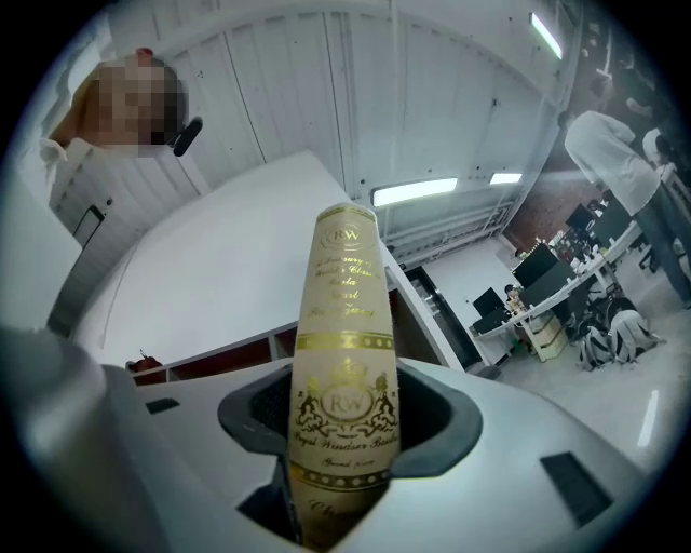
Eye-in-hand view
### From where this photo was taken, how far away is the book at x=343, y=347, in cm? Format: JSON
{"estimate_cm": 6.9}

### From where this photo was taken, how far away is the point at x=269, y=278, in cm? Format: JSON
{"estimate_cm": 51.1}

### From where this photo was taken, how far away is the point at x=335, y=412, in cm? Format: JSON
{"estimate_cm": 5.8}

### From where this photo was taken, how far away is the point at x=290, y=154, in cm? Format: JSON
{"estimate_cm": 125.1}

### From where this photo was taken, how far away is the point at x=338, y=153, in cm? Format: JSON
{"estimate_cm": 140.0}

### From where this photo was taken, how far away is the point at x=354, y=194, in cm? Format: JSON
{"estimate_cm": 184.3}

